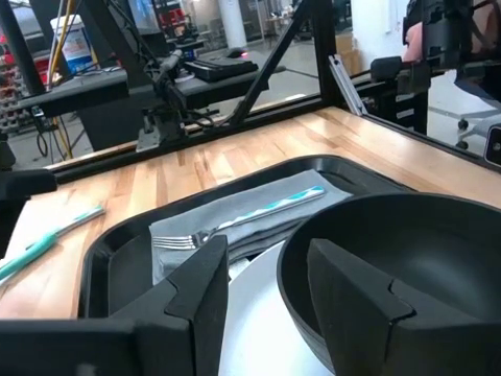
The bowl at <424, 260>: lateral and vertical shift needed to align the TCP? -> Go 0.126 meters right and 0.077 meters down.
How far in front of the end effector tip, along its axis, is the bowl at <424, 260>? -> Around 0.118 meters forward.
